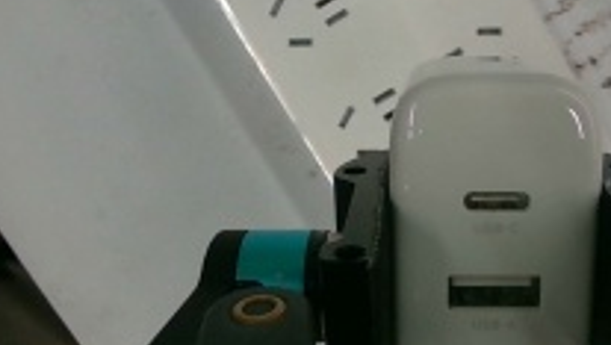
What's the distance from my viewpoint to the surface at (417,272), in inches?
=> Around 3.8 inches.
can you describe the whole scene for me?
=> a glossy white charger with two usb ports sits on the right, with black gripper parts beside it and a teal band on the one to the left. behind it there's a pale, greyish surface on the left and a whitish area with scattered small dark dashes at the top. the picture is a bit dim and grainy.
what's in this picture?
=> a close-up from a robot or gripper camera of a white charger with two usb ports next to some black gripper parts, over a pale surface.
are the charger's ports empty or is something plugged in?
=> empty, nothing plugged in
